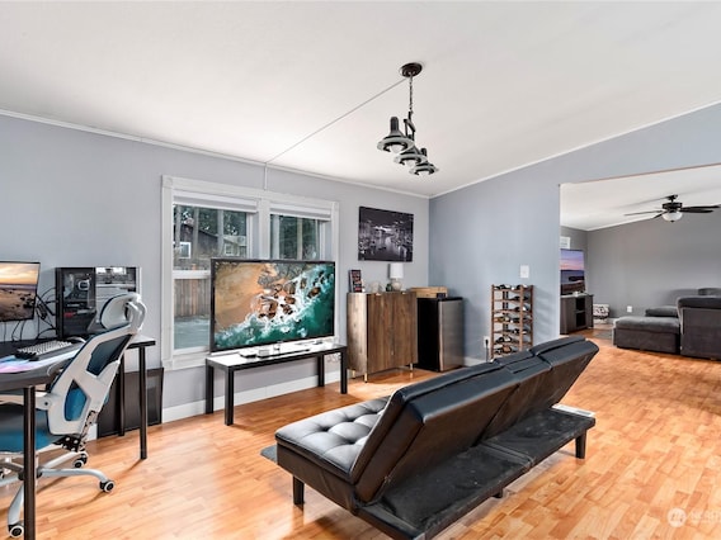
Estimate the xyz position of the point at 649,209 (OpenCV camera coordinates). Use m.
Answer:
(5.89, -1.23, 8.25)

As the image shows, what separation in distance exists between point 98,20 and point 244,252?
2298mm

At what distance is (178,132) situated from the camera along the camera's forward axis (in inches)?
123

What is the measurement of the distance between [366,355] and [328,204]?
5.72 feet

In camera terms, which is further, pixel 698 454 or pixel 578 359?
pixel 698 454

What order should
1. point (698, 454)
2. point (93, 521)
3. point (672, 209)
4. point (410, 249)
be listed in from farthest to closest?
point (672, 209) → point (410, 249) → point (698, 454) → point (93, 521)

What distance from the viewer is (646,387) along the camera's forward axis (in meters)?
4.41

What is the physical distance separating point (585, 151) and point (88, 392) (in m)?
5.00

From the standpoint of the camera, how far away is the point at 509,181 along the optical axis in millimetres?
5091

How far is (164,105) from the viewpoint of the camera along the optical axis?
2.70 meters

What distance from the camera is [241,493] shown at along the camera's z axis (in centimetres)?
227

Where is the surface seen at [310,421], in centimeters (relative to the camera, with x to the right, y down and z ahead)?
(-28, 84, 222)

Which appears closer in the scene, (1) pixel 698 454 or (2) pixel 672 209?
(1) pixel 698 454

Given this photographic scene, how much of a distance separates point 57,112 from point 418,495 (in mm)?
3217

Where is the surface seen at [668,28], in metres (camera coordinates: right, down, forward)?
(1.93, -1.52, 2.54)

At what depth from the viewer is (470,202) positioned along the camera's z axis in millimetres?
5445

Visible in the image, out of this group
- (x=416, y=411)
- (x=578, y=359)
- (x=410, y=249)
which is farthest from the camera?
(x=410, y=249)

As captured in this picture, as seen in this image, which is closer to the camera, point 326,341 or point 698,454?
point 698,454

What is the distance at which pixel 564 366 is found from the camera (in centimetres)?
229

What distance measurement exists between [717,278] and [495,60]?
8.73m

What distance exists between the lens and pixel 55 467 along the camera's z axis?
2414 mm

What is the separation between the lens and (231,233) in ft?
12.6

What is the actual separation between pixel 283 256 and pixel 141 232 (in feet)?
4.60
